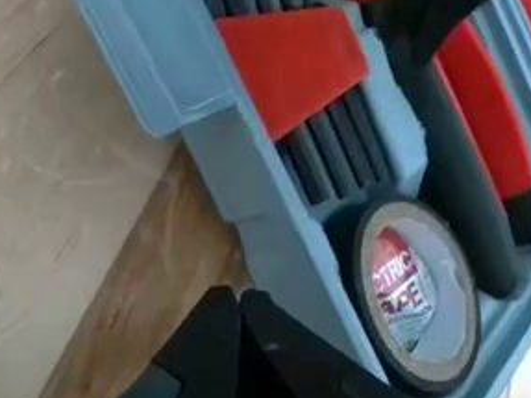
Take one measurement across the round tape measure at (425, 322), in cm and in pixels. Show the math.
Actual size ≈ 4.4 cm
Edge pixels: (381, 200), (450, 390)
Size in pixels = √((450 - 381)² + (390 - 200)²) = 202 px
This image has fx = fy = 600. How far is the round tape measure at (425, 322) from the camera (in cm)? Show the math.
Depth = focal length × actual size / size in pixels = 600 × 4.4 / 202 = 13.1 cm
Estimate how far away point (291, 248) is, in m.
0.115
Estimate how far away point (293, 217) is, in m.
0.112
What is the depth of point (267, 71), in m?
0.120
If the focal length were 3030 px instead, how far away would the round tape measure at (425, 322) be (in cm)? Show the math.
Depth = focal length × actual size / size in pixels = 3030 × 4.4 / 202 = 66.0 cm
